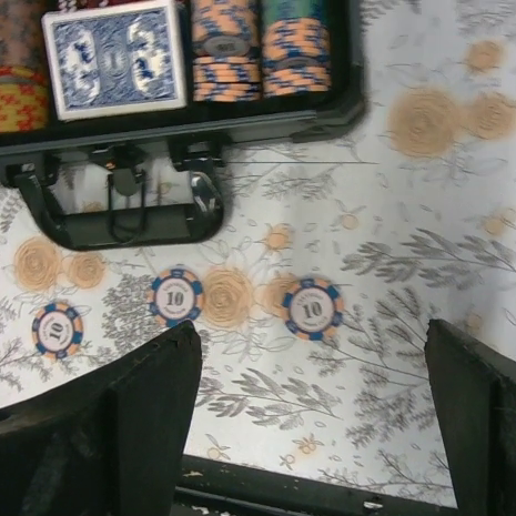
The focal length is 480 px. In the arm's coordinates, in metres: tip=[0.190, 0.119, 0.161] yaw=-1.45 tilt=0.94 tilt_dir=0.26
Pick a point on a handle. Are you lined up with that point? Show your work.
Handle: pixel (149, 224)
Going straight down, the gripper lands at: (361, 313)
Error right in the image ≈ -0.134 m
Error up in the image ≈ 0.058 m
Image right, in the arm's axes = (cos(yaw), sin(yaw)) = (cos(-1.45), sin(-1.45)) = (0.121, -0.993)
Image up, in the arm's axes = (-sin(yaw), cos(yaw)) = (0.993, 0.121)
Move = error right * image right + error up * image up = -0.134 * (0.121, -0.993) + 0.058 * (0.993, 0.121) = (0.041, 0.140) m
New position = tip + move = (0.190, 0.119) + (0.041, 0.140) = (0.231, 0.259) m
Distance to move = sqrt(0.041^2 + 0.140^2) = 0.146 m
Lined up (within 0.02 m)? 0.146 >= 0.02, so no
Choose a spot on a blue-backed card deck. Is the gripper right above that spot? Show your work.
Blue-backed card deck: pixel (112, 44)
Going straight down, the gripper lands at: (361, 313)
Error right in the image ≈ -0.152 m
Error up in the image ≈ 0.172 m
Image right, in the arm's axes = (cos(yaw), sin(yaw)) = (cos(-1.45), sin(-1.45)) = (0.121, -0.993)
Image up, in the arm's axes = (-sin(yaw), cos(yaw)) = (0.993, 0.121)
Move = error right * image right + error up * image up = -0.152 * (0.121, -0.993) + 0.172 * (0.993, 0.121) = (0.152, 0.172) m
New position = tip + move = (0.190, 0.119) + (0.152, 0.172) = (0.342, 0.291) m
Distance to move = sqrt(0.152^2 + 0.172^2) = 0.230 m
Lined up (within 0.02 m)? 0.230 >= 0.02, so no
